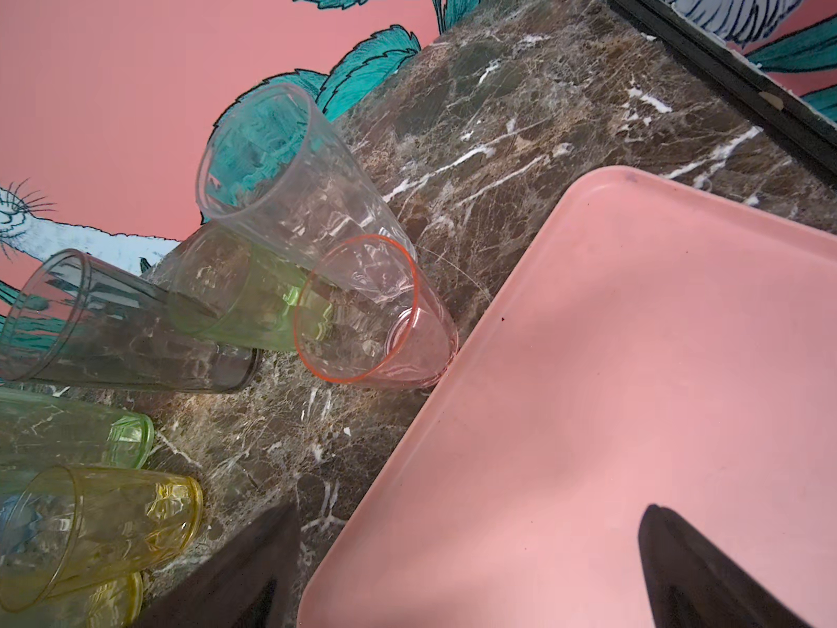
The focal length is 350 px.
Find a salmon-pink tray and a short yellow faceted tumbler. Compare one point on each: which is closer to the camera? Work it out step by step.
Salmon-pink tray: pixel (706, 360), depth ≈ 20.9 cm
Short yellow faceted tumbler: pixel (95, 522), depth ≈ 23.6 cm
Depths: 20.9 < 23.6
Closer: salmon-pink tray
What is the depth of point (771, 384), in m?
0.194
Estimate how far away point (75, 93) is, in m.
0.322
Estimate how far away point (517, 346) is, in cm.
25.2
